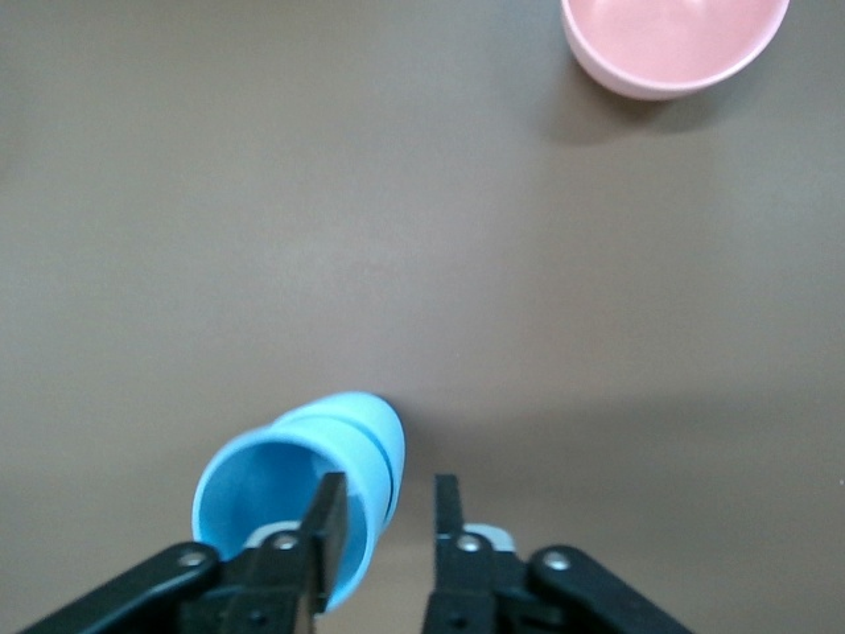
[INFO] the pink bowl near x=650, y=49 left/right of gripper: Right.
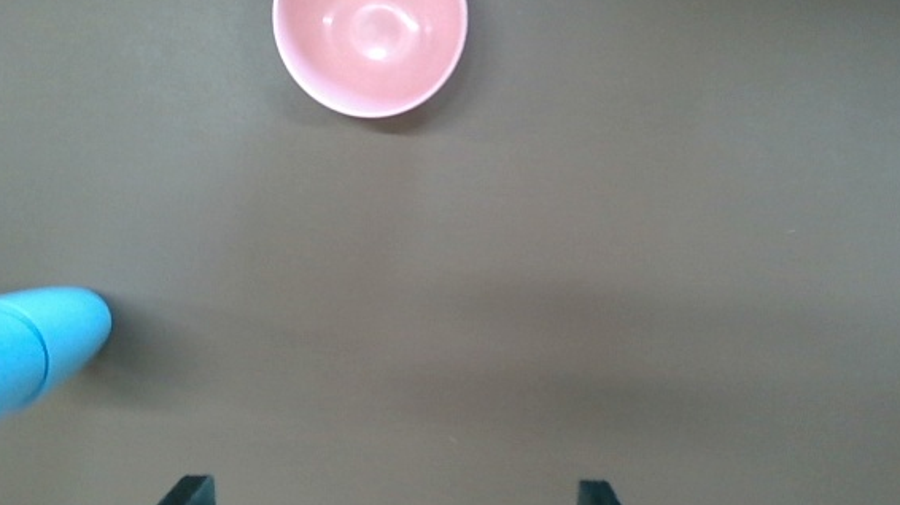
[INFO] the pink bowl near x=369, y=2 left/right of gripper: Left.
